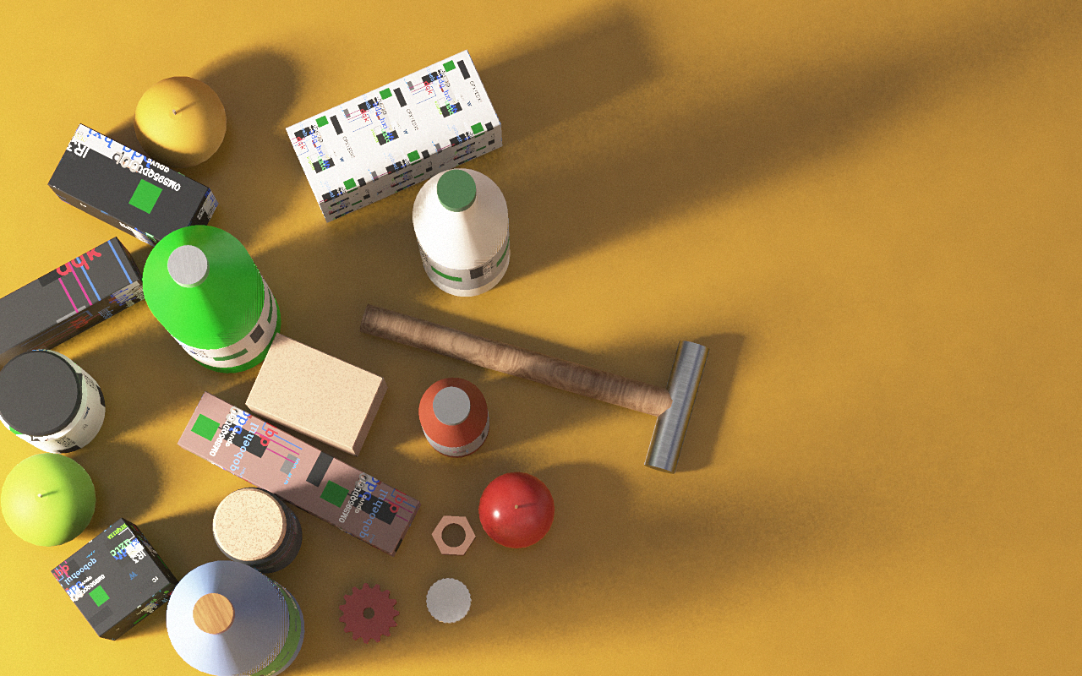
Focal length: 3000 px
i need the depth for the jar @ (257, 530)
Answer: 2.39 m
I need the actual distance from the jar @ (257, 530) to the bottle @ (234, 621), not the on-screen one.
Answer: 0.16 m
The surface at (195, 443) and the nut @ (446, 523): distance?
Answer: 0.22 m
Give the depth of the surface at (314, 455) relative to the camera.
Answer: 2.51 m
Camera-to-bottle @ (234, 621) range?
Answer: 2.24 m
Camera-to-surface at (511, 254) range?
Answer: 2.57 m
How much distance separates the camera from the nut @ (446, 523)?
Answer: 2.53 m
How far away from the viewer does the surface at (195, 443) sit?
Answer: 2.51 m
